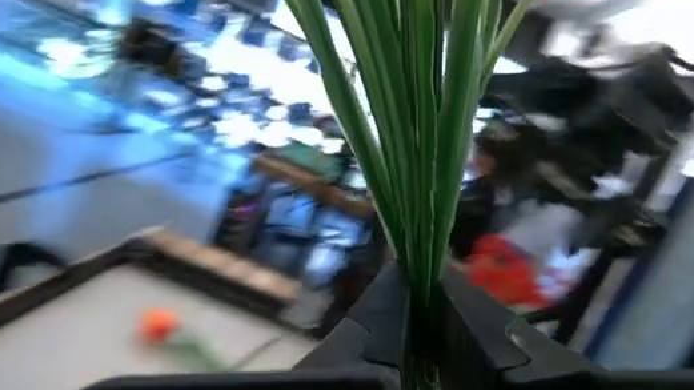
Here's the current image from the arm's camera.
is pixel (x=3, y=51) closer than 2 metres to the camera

no

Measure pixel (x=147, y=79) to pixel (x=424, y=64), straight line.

4.32 metres

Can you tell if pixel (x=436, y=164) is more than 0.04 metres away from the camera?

yes

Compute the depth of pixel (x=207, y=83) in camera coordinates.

3.88 metres

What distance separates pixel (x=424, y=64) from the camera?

0.09 metres

